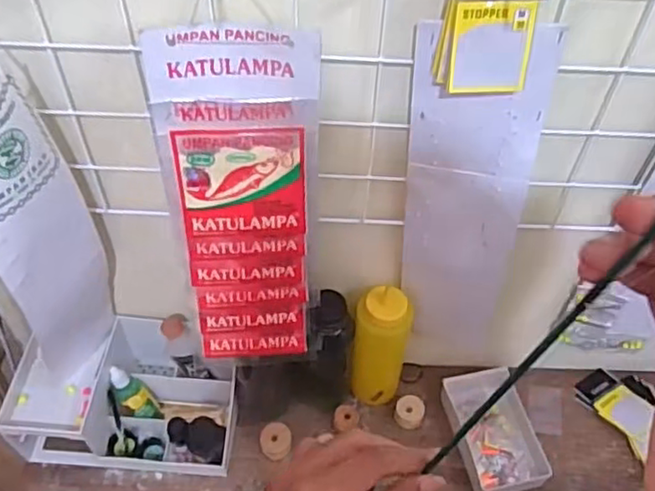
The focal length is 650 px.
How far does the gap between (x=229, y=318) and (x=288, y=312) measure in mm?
56

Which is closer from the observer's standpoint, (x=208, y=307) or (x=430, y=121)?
(x=430, y=121)

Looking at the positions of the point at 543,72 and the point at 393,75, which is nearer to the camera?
the point at 543,72

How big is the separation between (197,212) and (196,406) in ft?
1.092

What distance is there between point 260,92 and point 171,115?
0.219 ft

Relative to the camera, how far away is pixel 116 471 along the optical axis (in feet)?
2.397

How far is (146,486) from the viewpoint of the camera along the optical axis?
72.3 centimetres

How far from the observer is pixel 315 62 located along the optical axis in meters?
0.451

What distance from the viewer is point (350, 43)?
46.5 centimetres

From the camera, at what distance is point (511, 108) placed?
0.470 metres

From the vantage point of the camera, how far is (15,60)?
1.596 feet

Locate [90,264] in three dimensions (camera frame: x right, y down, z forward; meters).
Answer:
(-0.219, 0.017, 0.604)

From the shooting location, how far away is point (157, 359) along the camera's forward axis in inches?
32.32

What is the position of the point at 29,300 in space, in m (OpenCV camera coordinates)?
(-0.250, 0.046, 0.550)

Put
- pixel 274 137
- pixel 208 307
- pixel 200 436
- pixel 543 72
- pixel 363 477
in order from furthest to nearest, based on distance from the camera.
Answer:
pixel 200 436
pixel 208 307
pixel 274 137
pixel 543 72
pixel 363 477

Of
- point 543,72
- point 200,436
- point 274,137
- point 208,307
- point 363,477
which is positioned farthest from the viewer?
point 200,436

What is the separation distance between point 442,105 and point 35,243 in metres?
0.334

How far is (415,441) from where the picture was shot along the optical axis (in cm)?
77.0

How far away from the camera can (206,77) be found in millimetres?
459

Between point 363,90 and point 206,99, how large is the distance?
4.69 inches

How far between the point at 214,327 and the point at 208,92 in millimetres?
243

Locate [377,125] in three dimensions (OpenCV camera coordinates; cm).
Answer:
(4.0, -9.6, 51.9)

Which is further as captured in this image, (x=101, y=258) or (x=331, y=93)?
(x=101, y=258)
